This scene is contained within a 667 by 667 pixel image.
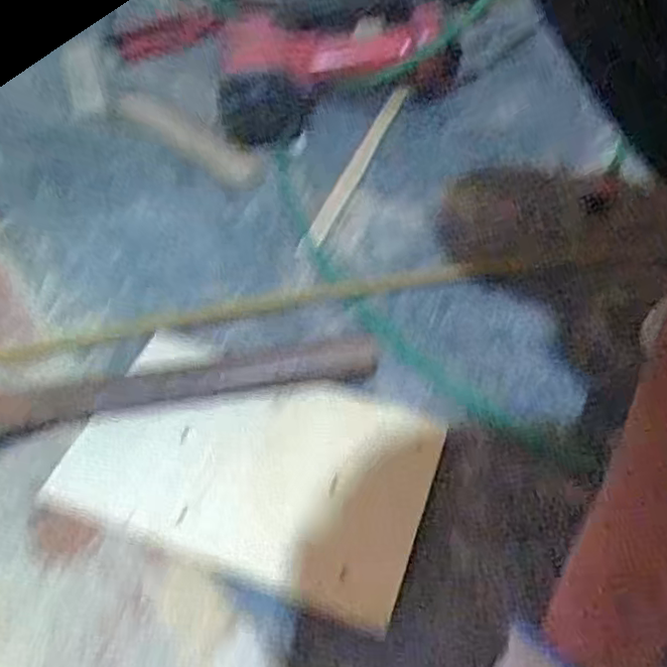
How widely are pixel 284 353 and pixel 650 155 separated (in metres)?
0.347

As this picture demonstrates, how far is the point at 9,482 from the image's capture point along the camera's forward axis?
47.3 cm

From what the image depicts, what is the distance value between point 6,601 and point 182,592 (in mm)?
119

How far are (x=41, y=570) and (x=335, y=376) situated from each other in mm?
254

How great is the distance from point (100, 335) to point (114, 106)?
30.1cm

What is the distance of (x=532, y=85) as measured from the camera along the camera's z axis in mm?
784

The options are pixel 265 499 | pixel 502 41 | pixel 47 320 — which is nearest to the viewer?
pixel 265 499

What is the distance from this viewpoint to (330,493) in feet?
1.567

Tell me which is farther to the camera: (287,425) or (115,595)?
(287,425)

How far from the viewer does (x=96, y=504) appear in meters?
0.460

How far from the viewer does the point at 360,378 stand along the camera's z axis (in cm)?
54.1

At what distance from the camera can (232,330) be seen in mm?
561

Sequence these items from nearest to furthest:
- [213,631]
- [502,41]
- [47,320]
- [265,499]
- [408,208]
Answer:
[213,631], [265,499], [47,320], [408,208], [502,41]

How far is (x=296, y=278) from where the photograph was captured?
1.921 ft

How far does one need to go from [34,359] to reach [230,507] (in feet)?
0.702

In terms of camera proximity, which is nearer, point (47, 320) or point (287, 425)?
point (287, 425)

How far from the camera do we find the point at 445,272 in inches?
23.76

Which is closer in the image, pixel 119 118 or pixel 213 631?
pixel 213 631

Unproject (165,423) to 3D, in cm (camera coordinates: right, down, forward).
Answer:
(-12.7, 6.8, 49.6)

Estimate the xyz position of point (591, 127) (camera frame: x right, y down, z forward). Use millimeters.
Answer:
(271, -216, 686)

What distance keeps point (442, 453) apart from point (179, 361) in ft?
0.721

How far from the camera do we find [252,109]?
2.194 feet

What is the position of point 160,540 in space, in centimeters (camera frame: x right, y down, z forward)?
(-11.7, 14.0, 44.5)
